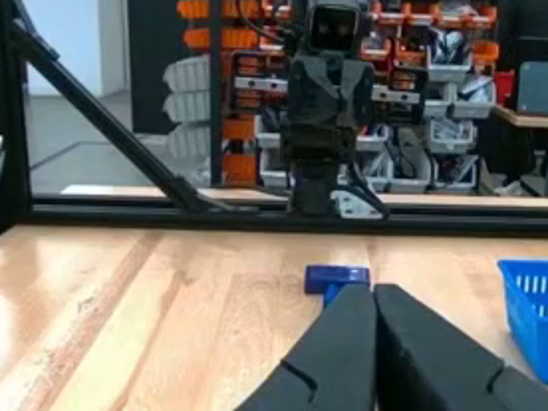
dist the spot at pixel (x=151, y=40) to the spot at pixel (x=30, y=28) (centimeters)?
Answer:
Roughly 355.5 centimeters.
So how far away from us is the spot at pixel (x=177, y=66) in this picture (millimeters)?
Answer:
Maybe 2708 millimeters.
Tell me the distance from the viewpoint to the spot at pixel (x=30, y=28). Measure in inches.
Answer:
28.2 inches.
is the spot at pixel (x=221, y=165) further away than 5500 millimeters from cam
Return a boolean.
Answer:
false
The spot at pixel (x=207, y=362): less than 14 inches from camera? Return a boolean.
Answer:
false
